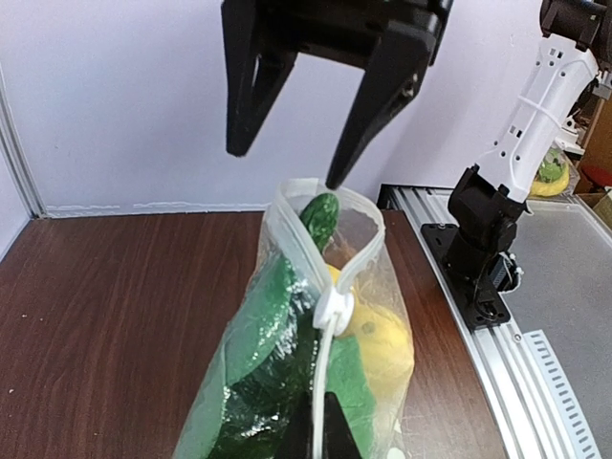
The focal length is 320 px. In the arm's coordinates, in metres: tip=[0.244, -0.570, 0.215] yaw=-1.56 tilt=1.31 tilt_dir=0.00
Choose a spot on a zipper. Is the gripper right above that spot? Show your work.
Zipper: pixel (320, 382)
Going straight down, the gripper lands at: (317, 405)
Error right in the image ≈ 0.000 m
Error up in the image ≈ 0.001 m
Image right, in the arm's axes = (cos(yaw), sin(yaw)) = (cos(-1.56), sin(-1.56)) = (0.011, -1.000)
Image up, in the arm's axes = (-sin(yaw), cos(yaw)) = (1.000, 0.011)
Move = error right × image right + error up × image up = 0.000 × (0.011, -1.000) + 0.001 × (1.000, 0.011) = (0.001, 0.000) m
New position = tip + move = (0.244, -0.570) + (0.001, 0.000) = (0.245, -0.570) m
Length of the move = √(0.001² + 0.000²) = 0.001 m
Lined up (within 0.02 m)? 0.001 < 0.02, so yes
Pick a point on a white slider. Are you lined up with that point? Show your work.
White slider: pixel (336, 311)
Going straight down, the gripper lands at: (317, 405)
Error right in the image ≈ 0.005 m
Error up in the image ≈ 0.027 m
Image right, in the arm's axes = (cos(yaw), sin(yaw)) = (cos(-1.56), sin(-1.56)) = (0.011, -1.000)
Image up, in the arm's axes = (-sin(yaw), cos(yaw)) = (1.000, 0.011)
Move = error right × image right + error up × image up = 0.005 × (0.011, -1.000) + 0.027 × (1.000, 0.011) = (0.027, -0.005) m
New position = tip + move = (0.244, -0.570) + (0.027, -0.005) = (0.271, -0.575) m
Length of the move = √(0.027² + (-0.005)²) = 0.027 m
Lined up (within 0.02 m)? 0.027 ≥ 0.02, so no
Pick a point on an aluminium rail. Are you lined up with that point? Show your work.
Aluminium rail: pixel (522, 390)
Going straight down, the gripper lands at: (317, 405)
Error right in the image ≈ 0.247 m
Error up in the image ≈ 0.077 m
Image right, in the arm's axes = (cos(yaw), sin(yaw)) = (cos(-1.56), sin(-1.56)) = (0.011, -1.000)
Image up, in the arm's axes = (-sin(yaw), cos(yaw)) = (1.000, 0.011)
Move = error right × image right + error up × image up = 0.247 × (0.011, -1.000) + 0.077 × (1.000, 0.011) = (0.080, -0.246) m
New position = tip + move = (0.244, -0.570) + (0.080, -0.246) = (0.324, -0.816) m
Length of the move = √(0.080² + (-0.246)²) = 0.259 m
Lined up (within 0.02 m)? 0.259 ≥ 0.02, so no
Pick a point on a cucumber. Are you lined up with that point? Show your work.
Cucumber: pixel (318, 218)
Going straight down, the gripper lands at: (317, 405)
Error right in the image ≈ -0.001 m
Error up in the image ≈ 0.076 m
Image right, in the arm's axes = (cos(yaw), sin(yaw)) = (cos(-1.56), sin(-1.56)) = (0.011, -1.000)
Image up, in the arm's axes = (-sin(yaw), cos(yaw)) = (1.000, 0.011)
Move = error right × image right + error up × image up = -0.001 × (0.011, -1.000) + 0.076 × (1.000, 0.011) = (0.076, 0.002) m
New position = tip + move = (0.244, -0.570) + (0.076, 0.002) = (0.320, -0.568) m
Length of the move = √(0.076² + 0.002²) = 0.076 m
Lined up (within 0.02 m)? 0.076 ≥ 0.02, so no
